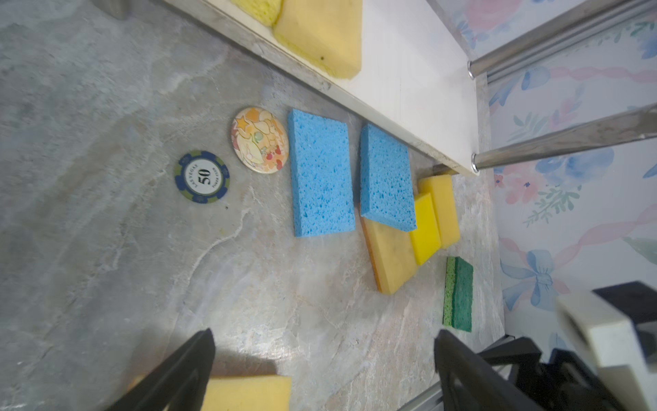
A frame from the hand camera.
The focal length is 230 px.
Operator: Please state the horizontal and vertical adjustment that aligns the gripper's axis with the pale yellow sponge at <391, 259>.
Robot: Aligning the claw with the pale yellow sponge at <391, 259> in the gripper's frame takes 9.0 cm right and 9.5 cm down.
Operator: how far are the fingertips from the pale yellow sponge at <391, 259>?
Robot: Looks like 21.7 cm.
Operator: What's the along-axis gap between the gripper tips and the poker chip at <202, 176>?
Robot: 11.5 cm ahead.
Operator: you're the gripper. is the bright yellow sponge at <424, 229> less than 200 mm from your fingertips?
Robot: No.
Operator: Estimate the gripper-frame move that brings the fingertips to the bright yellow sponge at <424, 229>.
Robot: It's 15.5 cm right, 8.8 cm down and 23.0 cm forward in the gripper's frame.
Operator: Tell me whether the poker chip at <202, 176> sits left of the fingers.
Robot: Yes.
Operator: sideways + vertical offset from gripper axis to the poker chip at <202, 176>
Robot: To center the poker chip at <202, 176> on the tool axis, the gripper moves 9.4 cm left and 2.8 cm up.
